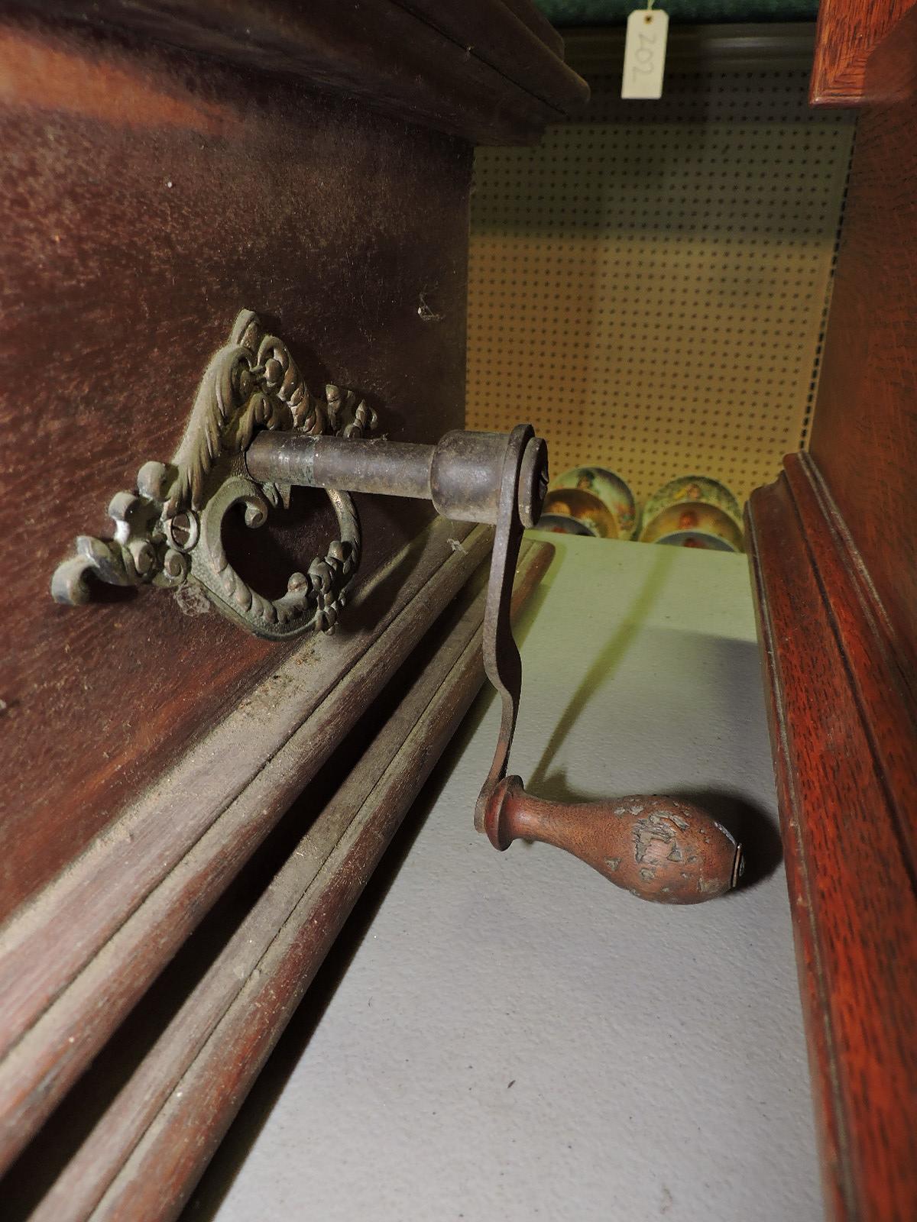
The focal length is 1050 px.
Q: Tell me how far into the scene the spot at pixel (x=83, y=418) sits, measured from the camera. (in mm) A rough figure will do.
A: About 274 millimetres
Q: What is the direct line distance between the brass scrollwork ornament at (x=220, y=484) and the turned wooden crank knob at (x=626, y=840)? (in mm) A rough figure will do.
A: About 177 millimetres
Q: the brass scrollwork ornament at (x=220, y=484) or the spot at pixel (x=911, y=836) nearer to camera
A: The spot at pixel (x=911, y=836)
Q: The turned wooden crank knob at (x=626, y=840) — depth? (in mm) A rough figure will do.
A: About 352 millimetres
Q: Estimate how far from the lens the spot at pixel (x=682, y=950) is. (in mm) A rough figure will do.
A: About 360 millimetres
Q: How far does the spot at pixel (x=46, y=1021) lie from the point of view of this shot? (in mm) A rough figure will do.
A: About 258 millimetres
